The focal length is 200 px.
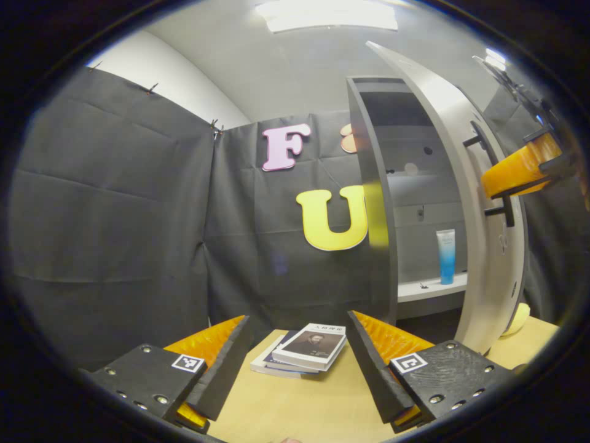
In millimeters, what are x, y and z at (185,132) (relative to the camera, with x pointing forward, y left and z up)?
(918, 650, 598)

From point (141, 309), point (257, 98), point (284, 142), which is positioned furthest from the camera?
point (257, 98)

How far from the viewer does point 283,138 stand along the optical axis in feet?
3.542

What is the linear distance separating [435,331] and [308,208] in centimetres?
79.5

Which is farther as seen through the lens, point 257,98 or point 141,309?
point 257,98

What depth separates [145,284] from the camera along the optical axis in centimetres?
57.8

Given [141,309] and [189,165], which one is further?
[189,165]

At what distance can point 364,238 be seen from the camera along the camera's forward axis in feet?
2.751

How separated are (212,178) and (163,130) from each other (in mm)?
452

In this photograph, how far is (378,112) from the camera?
1.815 ft

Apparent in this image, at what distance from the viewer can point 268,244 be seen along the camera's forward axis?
945 millimetres

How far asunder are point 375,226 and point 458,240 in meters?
0.399

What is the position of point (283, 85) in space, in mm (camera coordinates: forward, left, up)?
(1921, 159, 1963)

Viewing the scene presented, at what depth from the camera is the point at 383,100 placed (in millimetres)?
457

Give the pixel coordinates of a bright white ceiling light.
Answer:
(330, 13)

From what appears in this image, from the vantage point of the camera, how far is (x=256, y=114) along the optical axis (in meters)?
2.513

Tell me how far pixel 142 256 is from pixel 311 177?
0.902 meters

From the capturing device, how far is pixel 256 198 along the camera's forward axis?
39.99 inches
